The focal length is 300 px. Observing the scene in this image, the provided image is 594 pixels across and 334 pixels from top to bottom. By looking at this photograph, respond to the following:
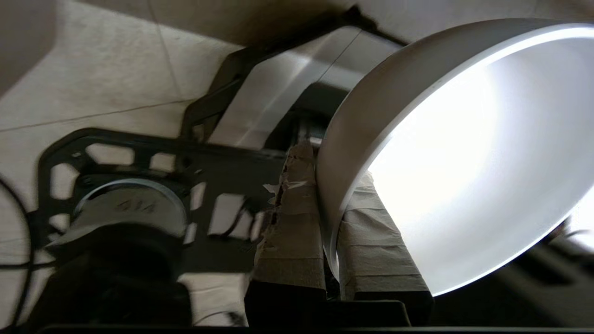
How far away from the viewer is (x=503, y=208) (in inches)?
5.52

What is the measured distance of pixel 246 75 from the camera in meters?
0.445

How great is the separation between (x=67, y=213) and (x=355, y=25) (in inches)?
16.20

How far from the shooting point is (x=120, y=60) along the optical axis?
576 millimetres

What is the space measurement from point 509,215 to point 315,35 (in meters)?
0.369

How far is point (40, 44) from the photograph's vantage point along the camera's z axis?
0.452 metres

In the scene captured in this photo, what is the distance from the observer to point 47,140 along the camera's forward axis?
0.642m

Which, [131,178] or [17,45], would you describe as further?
[17,45]

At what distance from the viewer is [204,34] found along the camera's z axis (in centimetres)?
58.5

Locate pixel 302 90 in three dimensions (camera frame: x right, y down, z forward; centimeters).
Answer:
(1.0, -12.6, 45.9)

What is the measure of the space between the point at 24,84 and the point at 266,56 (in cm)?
49.3

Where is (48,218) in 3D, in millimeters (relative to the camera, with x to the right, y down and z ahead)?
(-216, 39, 261)

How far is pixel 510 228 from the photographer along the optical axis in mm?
136

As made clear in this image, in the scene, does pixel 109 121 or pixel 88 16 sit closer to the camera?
pixel 88 16

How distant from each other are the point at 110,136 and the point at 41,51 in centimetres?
35.1

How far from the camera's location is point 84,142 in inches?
9.63

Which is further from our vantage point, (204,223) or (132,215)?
(204,223)

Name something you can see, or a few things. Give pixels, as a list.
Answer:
- dish [464, 153]
